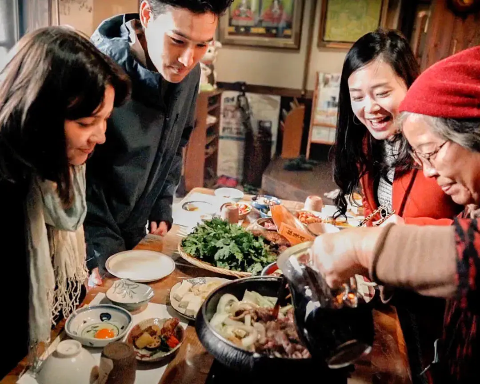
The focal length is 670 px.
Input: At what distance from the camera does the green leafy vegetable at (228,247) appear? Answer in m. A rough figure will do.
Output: 2.02 m
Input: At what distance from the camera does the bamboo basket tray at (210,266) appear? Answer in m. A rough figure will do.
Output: 1.99 m
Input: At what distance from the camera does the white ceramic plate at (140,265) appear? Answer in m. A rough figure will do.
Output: 2.03 m
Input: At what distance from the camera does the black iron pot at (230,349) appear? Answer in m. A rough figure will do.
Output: 1.44 m
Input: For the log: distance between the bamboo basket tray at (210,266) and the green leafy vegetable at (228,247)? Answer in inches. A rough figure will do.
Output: 3 in
